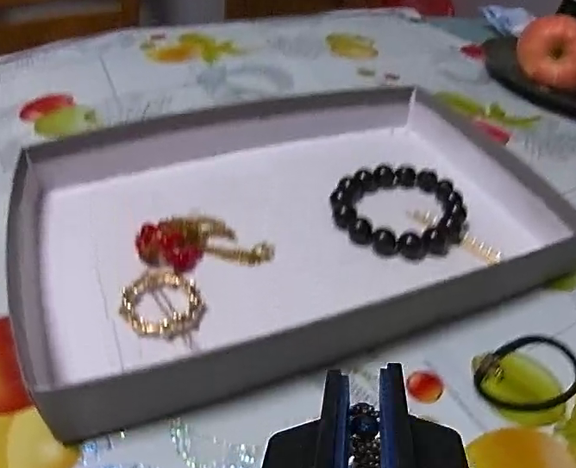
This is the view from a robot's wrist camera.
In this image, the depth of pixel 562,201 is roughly 28.8 cm.
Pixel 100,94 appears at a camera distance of 45.1 cm.
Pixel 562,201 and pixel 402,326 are 13.8 cm apart.
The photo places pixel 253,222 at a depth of 31.1 cm.
